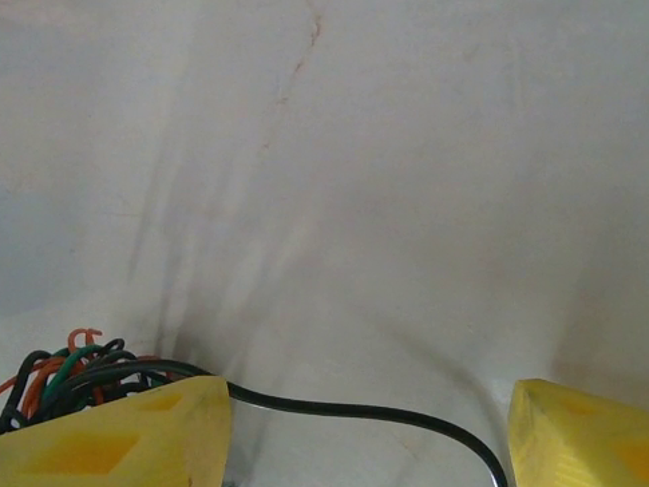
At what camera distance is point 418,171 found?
4.14 inches

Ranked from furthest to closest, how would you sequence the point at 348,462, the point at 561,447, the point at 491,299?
the point at 348,462
the point at 491,299
the point at 561,447

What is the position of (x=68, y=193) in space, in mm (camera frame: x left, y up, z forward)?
(94, 19, 200)

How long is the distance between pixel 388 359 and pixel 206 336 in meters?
0.067

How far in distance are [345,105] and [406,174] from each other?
21mm

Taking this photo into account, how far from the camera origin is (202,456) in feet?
0.277

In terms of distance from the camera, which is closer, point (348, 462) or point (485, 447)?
point (485, 447)

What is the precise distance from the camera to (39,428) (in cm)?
7.7

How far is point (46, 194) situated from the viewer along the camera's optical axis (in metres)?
0.212

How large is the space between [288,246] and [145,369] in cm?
5.5

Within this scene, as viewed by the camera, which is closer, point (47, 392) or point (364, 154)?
point (364, 154)

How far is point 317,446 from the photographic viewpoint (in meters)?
0.145

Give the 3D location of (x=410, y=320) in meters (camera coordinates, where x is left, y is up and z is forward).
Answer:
(-0.019, -0.017, 0.115)

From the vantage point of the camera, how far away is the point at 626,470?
6.2 cm

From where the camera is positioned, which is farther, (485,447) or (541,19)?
(485,447)

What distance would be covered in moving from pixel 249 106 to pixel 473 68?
0.195 ft

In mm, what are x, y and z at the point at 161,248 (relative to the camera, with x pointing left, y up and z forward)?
(51, -1, 170)

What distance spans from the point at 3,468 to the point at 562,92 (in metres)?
0.095

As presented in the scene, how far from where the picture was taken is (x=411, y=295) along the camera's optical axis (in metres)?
0.114

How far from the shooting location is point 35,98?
199 mm

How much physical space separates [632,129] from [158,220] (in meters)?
0.134

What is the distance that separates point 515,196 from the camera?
0.307 ft

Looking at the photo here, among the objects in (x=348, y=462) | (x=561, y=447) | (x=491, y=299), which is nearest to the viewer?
(x=561, y=447)
